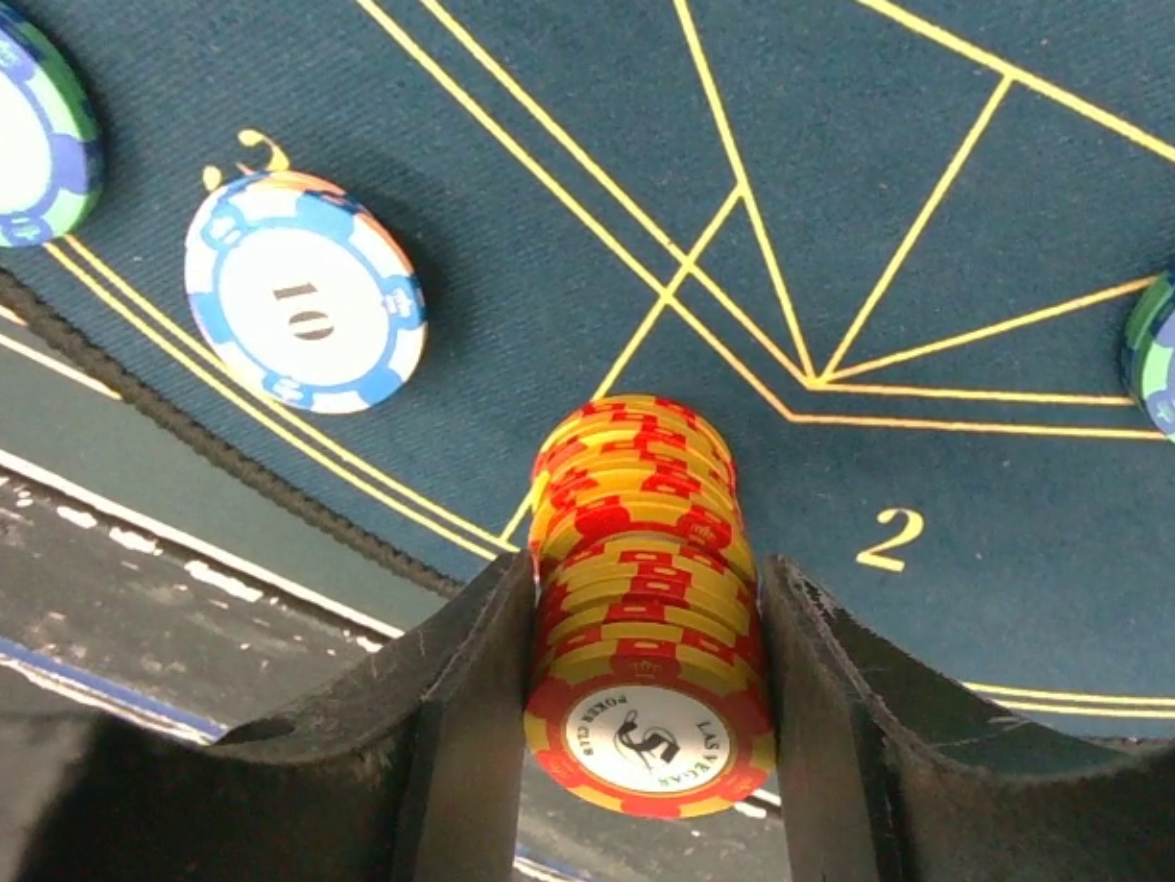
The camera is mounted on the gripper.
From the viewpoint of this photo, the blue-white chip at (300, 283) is 0.137 m away.
